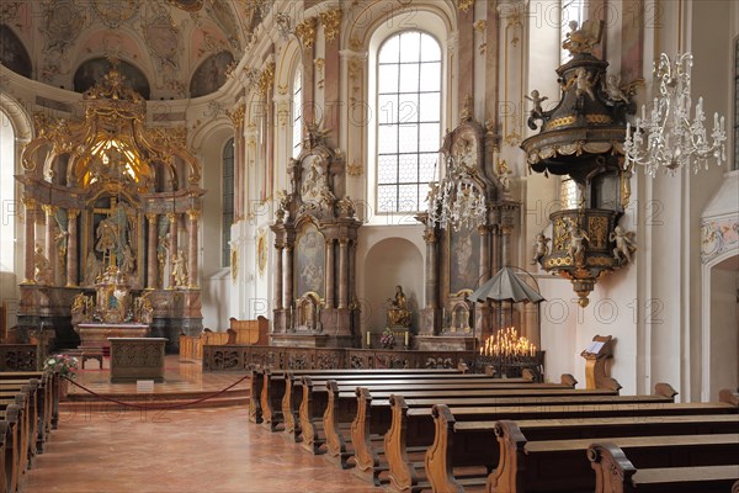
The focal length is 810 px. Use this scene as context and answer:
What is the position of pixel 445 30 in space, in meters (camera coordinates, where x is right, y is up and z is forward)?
(1.84, 5.26, 19.73)

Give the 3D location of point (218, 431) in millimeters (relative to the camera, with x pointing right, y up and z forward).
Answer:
(-2102, -2582, 11297)

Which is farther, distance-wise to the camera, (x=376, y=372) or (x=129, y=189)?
(x=129, y=189)

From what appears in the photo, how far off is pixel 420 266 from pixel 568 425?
13597 millimetres

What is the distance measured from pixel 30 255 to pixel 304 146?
439 inches

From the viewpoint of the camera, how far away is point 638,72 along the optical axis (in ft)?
39.3

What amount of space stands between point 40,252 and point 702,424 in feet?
77.3

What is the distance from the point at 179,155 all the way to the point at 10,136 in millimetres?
5314

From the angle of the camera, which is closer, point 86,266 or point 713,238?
point 713,238

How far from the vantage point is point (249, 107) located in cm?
2603

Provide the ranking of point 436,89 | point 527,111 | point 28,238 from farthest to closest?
point 28,238
point 436,89
point 527,111

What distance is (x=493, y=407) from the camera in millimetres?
7332

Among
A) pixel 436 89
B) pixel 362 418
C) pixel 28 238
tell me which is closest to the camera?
pixel 362 418

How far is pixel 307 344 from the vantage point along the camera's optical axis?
63.0 ft

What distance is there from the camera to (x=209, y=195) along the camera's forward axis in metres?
29.4

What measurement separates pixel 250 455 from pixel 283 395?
7.98 ft

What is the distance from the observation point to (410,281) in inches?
777

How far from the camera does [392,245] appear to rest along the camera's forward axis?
19.9m

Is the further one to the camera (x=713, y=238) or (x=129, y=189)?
(x=129, y=189)

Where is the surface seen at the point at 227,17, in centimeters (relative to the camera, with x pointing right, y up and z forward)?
(-480, 771, 2736)

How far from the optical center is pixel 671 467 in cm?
502

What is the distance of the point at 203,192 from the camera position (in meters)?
27.8

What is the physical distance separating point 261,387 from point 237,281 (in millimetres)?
13934
